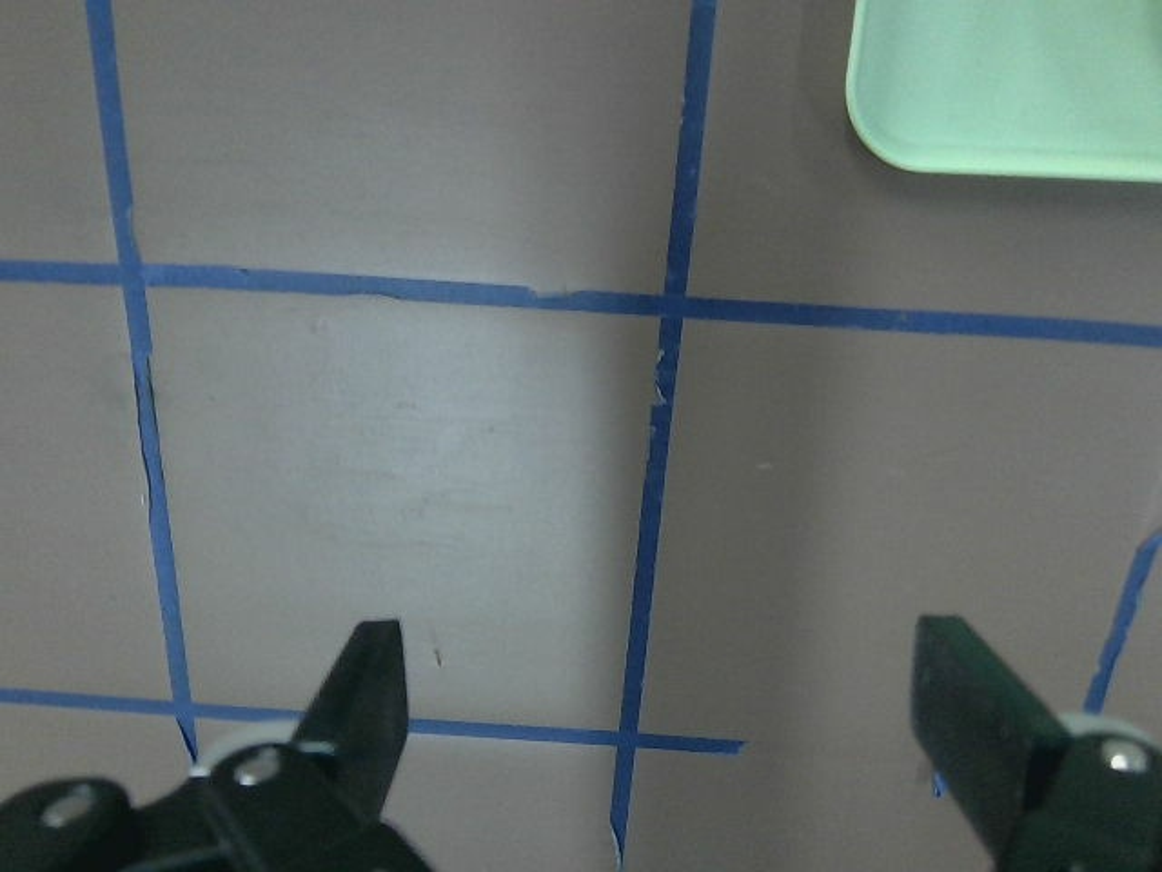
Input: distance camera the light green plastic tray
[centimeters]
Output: 33.9
